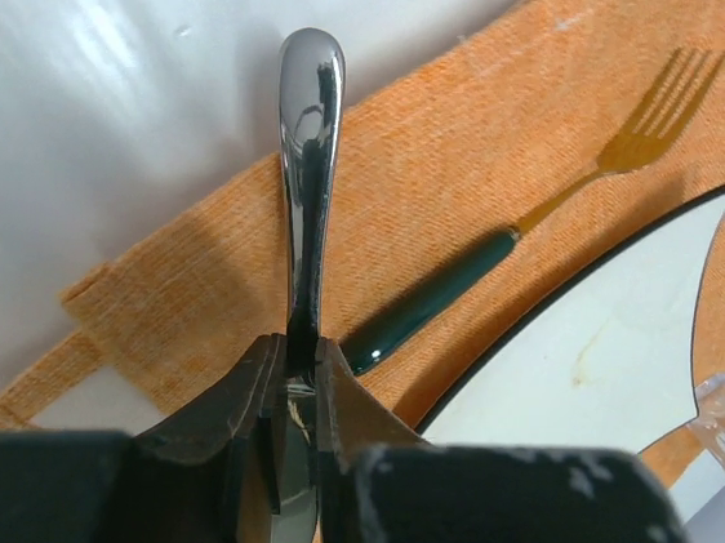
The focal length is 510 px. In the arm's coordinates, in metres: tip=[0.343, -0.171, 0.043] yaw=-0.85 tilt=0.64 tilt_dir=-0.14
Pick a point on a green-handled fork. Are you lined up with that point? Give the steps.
Green-handled fork: pixel (671, 99)
Spot straight below the gripper: (277, 316)
Gap right in the image ≈ 0.181 m
Gap up in the image ≈ 0.055 m
Image right, in the arm's axes = (cos(yaw), sin(yaw)) = (cos(-0.85), sin(-0.85)) = (0.660, -0.751)
Image up, in the arm's axes = (-sin(yaw), cos(yaw)) = (0.751, 0.660)
Move = gap right × image right + gap up × image up = 0.181 × (0.660, -0.751) + 0.055 × (0.751, 0.660) = (0.161, -0.100) m
Goal = tip + move = (0.343, -0.171) + (0.161, -0.100) = (0.504, -0.271) m
Length of the move = √(0.161² + (-0.100)²) = 0.190 m
Lined up (within 0.02 m)? 0.190 ≥ 0.02, so no
